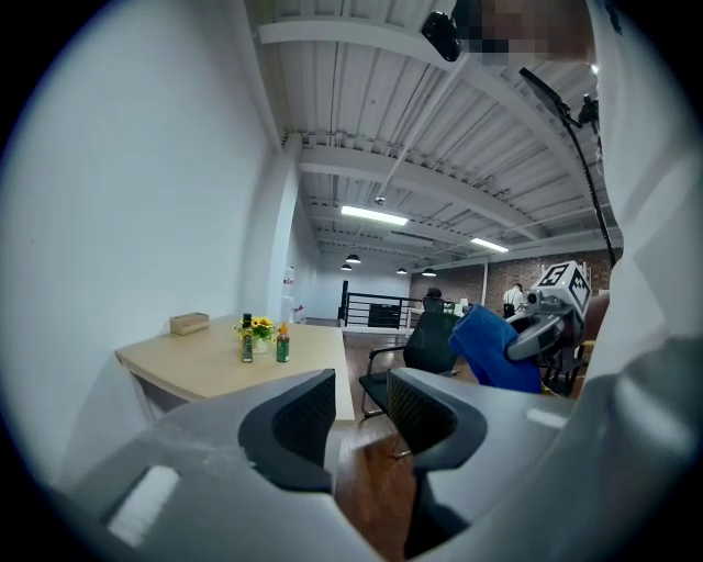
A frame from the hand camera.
Measure the bottles located at (283,345) to the spot at pixel (297,240), straight line.
Answer:
307 cm.
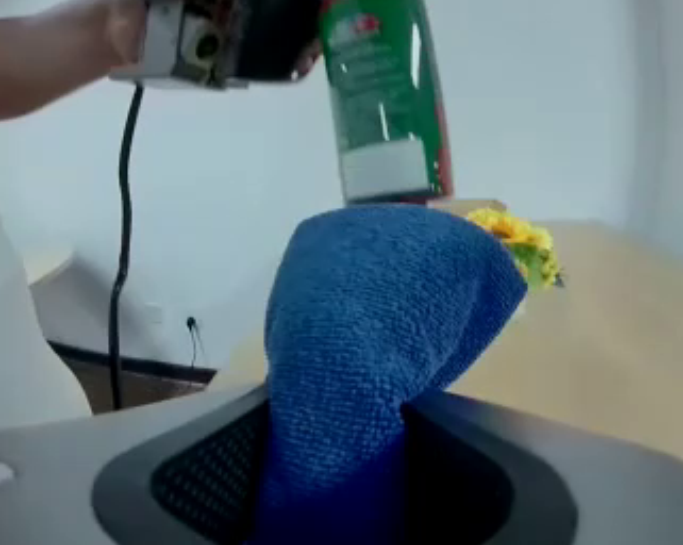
Measure the spot at pixel (611,199) to the spot at pixel (350,111), straight line.
Answer:
124 cm.
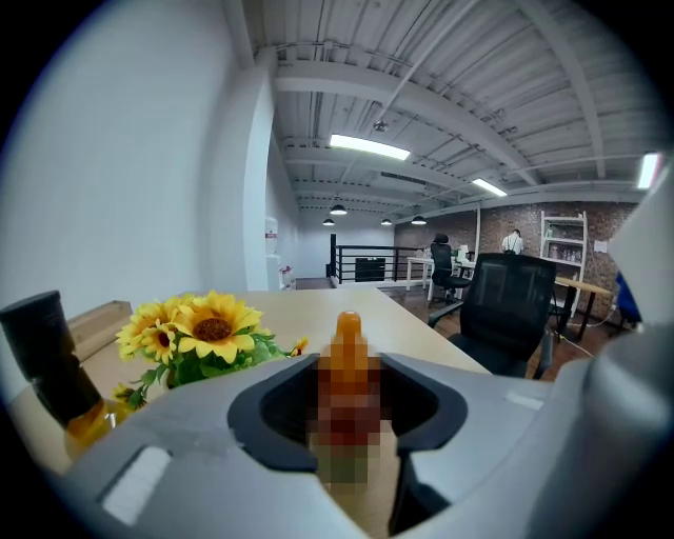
Measure the spot at pixel (450,248) to the spot at pixel (436,206), straight line.
Answer:
337 cm.
